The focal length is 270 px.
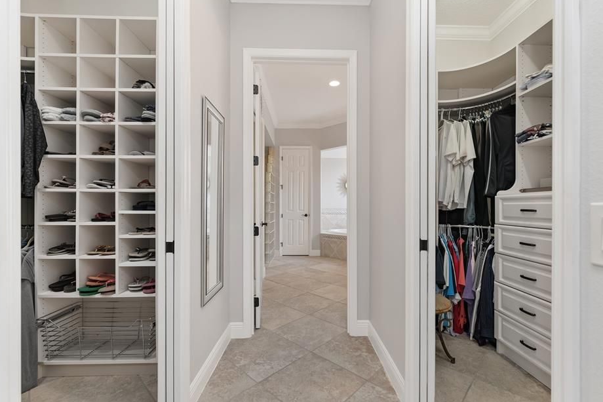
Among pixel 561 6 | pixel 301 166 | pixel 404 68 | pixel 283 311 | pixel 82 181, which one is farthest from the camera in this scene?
pixel 301 166

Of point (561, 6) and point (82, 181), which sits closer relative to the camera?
point (561, 6)

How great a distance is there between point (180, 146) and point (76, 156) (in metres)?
0.96

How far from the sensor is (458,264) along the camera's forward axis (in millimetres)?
2222

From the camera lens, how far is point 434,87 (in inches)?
56.1

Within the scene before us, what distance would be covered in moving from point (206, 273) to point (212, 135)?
93cm

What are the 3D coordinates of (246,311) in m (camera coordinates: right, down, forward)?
(-0.46, 0.94, 2.28)

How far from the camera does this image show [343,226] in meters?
7.44

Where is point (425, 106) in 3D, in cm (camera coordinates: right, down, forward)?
(66, -50, 142)

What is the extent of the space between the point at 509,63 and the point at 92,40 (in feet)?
10.4

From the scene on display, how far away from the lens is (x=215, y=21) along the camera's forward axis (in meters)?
1.99

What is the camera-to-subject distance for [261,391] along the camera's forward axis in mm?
1597

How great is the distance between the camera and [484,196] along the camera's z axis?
2.22 metres

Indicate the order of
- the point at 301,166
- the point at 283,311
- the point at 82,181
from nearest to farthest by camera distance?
the point at 82,181 < the point at 283,311 < the point at 301,166

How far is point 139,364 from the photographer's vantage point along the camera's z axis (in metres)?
1.83

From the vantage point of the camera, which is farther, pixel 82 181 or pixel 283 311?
pixel 283 311

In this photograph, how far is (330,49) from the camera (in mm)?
2350

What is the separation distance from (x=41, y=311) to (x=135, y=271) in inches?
22.5

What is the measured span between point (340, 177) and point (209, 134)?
19.7 feet

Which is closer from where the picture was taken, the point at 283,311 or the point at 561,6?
the point at 561,6

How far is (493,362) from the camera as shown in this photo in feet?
6.10

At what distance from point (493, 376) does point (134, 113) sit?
10.3 ft

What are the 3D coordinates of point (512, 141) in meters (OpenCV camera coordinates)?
(1.65, -0.46, 2.05)
